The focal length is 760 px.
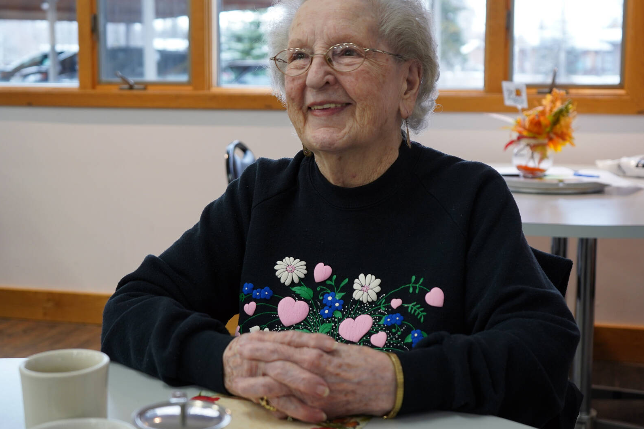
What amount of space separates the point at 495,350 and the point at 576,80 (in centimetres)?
276

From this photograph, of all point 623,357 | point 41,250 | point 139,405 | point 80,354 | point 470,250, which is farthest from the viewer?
point 41,250

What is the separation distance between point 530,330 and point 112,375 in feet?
1.90

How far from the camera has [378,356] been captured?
96cm

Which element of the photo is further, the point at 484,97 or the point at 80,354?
the point at 484,97

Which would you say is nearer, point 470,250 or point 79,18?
point 470,250

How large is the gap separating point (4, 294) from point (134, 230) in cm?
83

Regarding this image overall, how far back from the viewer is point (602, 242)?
3.26 m

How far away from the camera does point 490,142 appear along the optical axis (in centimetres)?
343

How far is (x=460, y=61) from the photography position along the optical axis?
358cm

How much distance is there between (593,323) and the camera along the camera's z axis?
8.76 feet

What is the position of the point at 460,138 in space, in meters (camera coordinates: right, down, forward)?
(0.63, -0.35, 3.47)

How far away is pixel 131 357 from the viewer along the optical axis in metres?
1.08

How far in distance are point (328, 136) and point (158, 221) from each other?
269 cm

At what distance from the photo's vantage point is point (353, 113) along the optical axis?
52.8 inches

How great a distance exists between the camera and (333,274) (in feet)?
4.00

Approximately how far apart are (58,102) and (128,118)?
391 mm

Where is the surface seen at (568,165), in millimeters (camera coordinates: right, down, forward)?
(1054, -208, 3246)

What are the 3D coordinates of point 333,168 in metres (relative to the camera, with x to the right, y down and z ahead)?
(0.02, -0.08, 1.34)

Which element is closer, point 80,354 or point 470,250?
point 80,354

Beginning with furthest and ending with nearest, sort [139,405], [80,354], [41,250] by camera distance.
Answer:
[41,250], [139,405], [80,354]

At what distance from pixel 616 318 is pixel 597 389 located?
599mm

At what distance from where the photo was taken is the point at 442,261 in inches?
46.7
